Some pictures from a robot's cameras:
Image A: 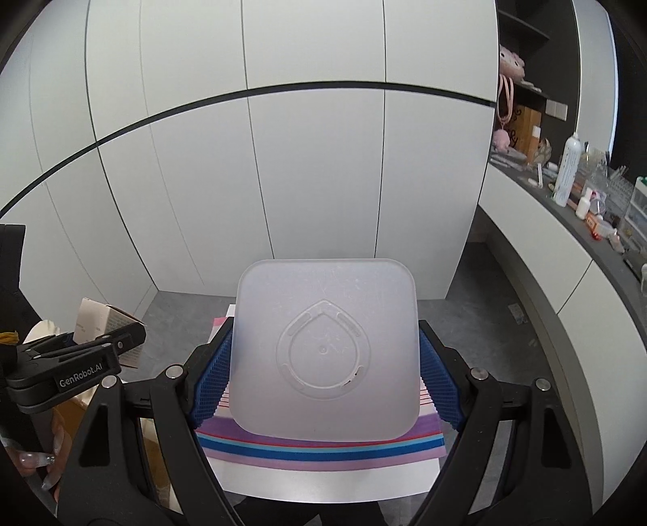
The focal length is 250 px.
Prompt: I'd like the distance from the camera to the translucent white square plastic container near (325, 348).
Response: 10.2 centimeters.

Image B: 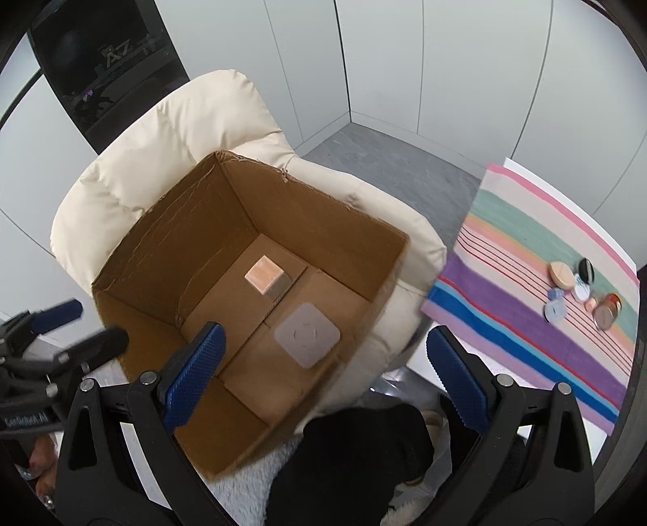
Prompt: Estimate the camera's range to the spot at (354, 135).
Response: 123.9 centimeters.

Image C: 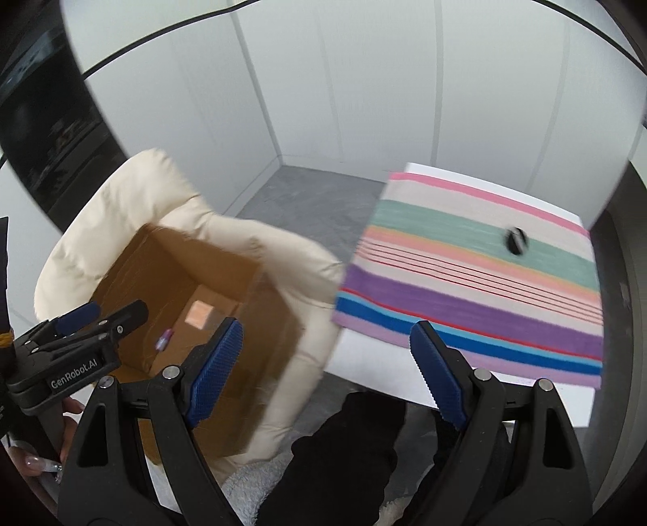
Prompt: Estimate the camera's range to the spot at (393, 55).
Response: 67.1 centimeters.

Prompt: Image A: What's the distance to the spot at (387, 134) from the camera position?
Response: 77.8 centimeters.

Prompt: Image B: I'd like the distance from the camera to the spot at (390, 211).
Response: 34.3 centimeters.

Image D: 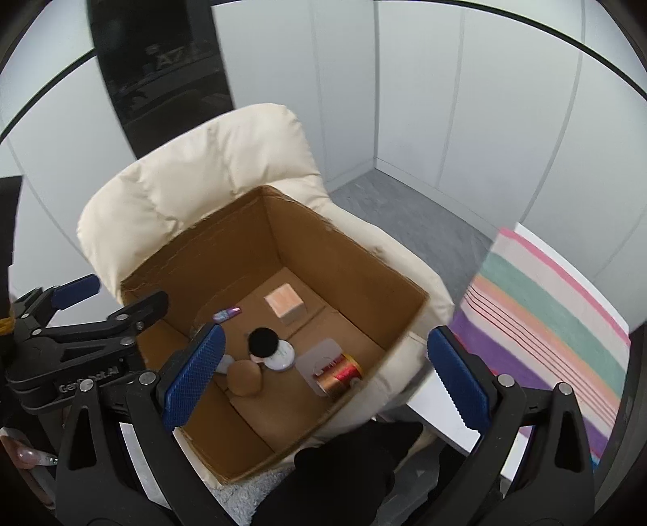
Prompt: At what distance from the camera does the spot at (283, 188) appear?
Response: 48.3 centimeters.

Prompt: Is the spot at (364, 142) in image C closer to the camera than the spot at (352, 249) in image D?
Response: No.

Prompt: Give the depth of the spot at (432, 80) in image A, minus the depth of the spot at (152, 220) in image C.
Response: 16.6 centimeters.

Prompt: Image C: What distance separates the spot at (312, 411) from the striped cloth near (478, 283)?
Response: 63.9 centimeters.

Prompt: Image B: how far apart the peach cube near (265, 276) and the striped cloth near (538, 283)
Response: 47.3 centimeters.

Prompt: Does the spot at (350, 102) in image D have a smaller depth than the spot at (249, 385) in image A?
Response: No.

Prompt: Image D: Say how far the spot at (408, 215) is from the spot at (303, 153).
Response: 83.3 centimeters.

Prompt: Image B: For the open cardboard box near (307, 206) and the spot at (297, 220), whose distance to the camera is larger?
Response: The spot at (297, 220).

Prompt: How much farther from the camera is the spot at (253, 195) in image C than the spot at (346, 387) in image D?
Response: 103.7 centimeters.

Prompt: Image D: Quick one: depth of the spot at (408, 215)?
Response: 117.2 centimeters.

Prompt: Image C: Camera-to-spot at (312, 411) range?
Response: 70.1 centimeters.

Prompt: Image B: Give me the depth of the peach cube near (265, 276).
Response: 38.8 centimeters.

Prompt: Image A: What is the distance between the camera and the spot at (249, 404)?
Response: 9.7 centimeters.

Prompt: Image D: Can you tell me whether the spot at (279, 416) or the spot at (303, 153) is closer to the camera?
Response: The spot at (279, 416).

